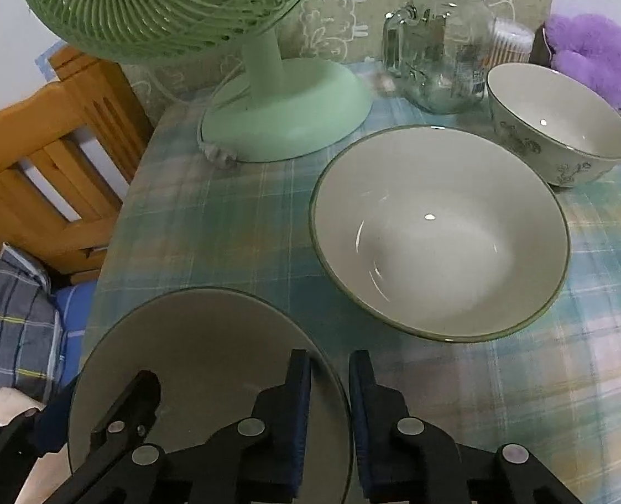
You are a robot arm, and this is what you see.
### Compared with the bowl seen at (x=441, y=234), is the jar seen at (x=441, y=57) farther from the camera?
yes

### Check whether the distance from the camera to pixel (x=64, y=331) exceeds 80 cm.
no

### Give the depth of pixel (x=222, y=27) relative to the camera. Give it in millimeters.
It's about 170 mm away.

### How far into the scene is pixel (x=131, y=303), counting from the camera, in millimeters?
Somewhere near 227 mm.

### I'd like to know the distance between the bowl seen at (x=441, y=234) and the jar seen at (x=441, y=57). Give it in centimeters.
Straight line: 16.9 cm.

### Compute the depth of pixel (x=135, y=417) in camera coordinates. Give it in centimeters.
Around 11.1 cm.

